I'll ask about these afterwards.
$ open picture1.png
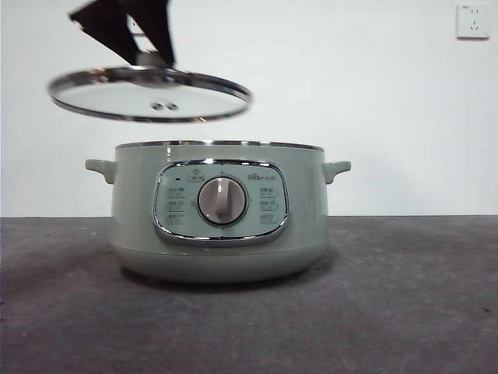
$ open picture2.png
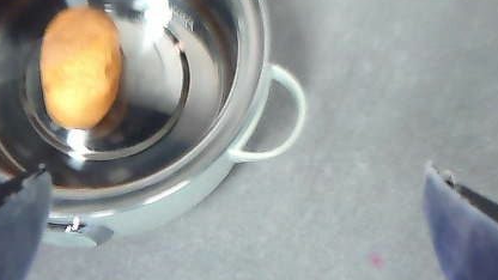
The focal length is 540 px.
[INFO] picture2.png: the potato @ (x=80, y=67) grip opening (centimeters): 6
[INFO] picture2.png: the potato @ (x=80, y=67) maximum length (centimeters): 9
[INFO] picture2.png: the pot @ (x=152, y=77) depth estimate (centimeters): 47
